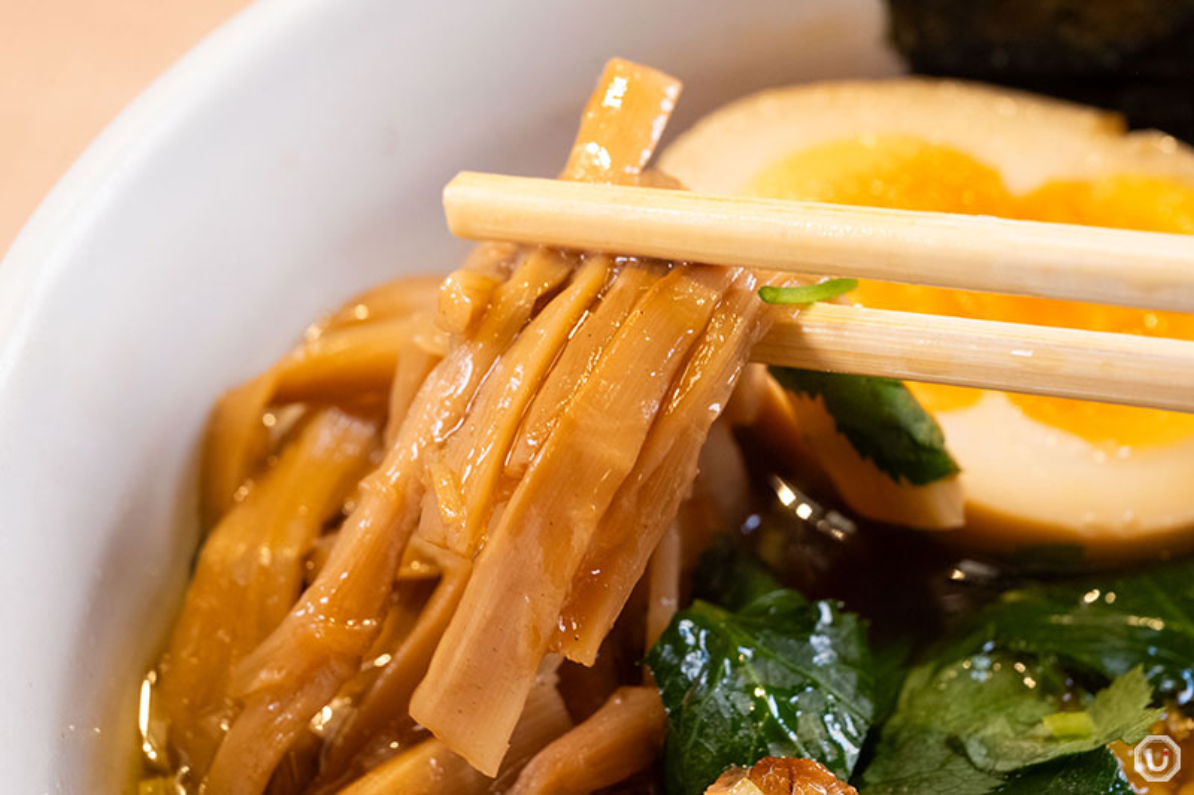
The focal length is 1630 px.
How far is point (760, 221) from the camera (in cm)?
14.7
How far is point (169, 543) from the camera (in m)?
0.179
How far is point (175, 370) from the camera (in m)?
0.179
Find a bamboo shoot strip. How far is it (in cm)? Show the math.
Position in the image: (558, 522)
Edges: (447, 742), (693, 267)
Apparent span = sqrt((693 - 447)^2 + (742 - 267)^2) = 535 px
True span: about 4.7 cm
Depth = focal length * true span / apparent span = 1630 * 4.7 / 535 = 14.3 cm
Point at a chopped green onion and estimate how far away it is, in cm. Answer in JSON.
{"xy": [808, 291], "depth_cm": 15.5}
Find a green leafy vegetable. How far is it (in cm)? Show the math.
Position in the image: (993, 725)
Edges: (879, 746), (1151, 692)
Apparent span = sqrt((1151 - 879)^2 + (746 - 692)^2) = 277 px
True span: about 2.8 cm
Depth = focal length * true span / apparent span = 1630 * 2.8 / 277 = 16.5 cm
